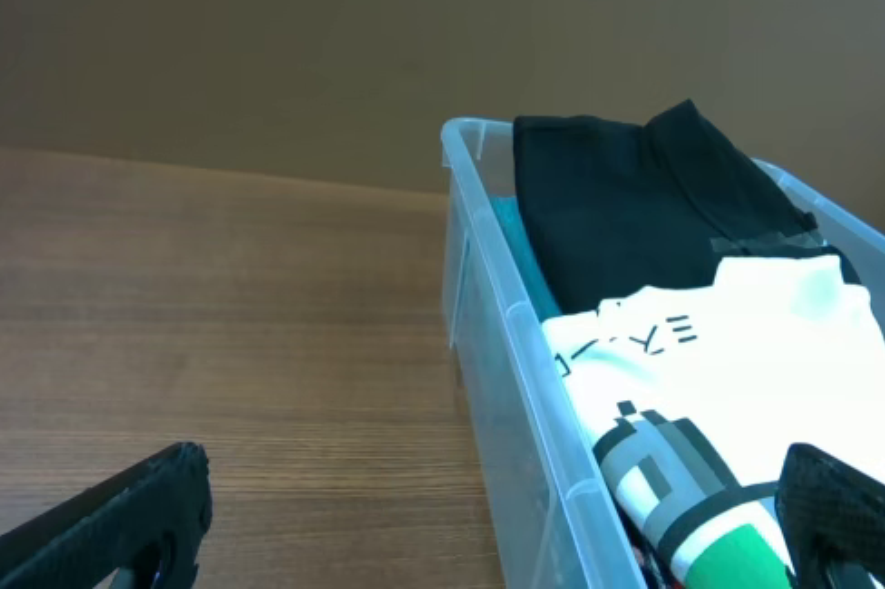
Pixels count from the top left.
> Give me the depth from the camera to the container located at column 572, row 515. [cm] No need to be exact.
15 centimeters
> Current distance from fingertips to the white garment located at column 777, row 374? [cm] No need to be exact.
18 centimeters
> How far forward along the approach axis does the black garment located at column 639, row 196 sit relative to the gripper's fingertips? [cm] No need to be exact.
28 centimeters
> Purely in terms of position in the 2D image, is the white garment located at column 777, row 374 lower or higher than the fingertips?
higher
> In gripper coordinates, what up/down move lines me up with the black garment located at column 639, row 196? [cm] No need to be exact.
5 centimeters down
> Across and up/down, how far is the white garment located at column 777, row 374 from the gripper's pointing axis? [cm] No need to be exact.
11 centimeters to the right / 7 centimeters down
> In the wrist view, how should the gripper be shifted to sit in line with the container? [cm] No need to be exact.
2 centimeters to the right / 5 centimeters down
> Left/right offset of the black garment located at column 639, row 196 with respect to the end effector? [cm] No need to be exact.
9 centimeters to the right
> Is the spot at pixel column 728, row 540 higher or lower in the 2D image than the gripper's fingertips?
lower
